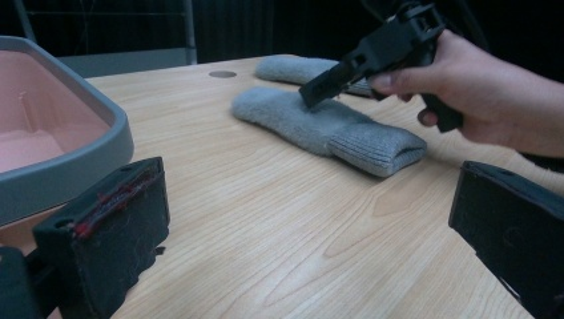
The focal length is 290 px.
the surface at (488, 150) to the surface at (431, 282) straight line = 23cm
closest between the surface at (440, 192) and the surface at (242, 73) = the surface at (440, 192)
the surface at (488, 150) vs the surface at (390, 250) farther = the surface at (488, 150)
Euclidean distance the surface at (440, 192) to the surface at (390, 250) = 10cm
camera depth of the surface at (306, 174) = 26cm
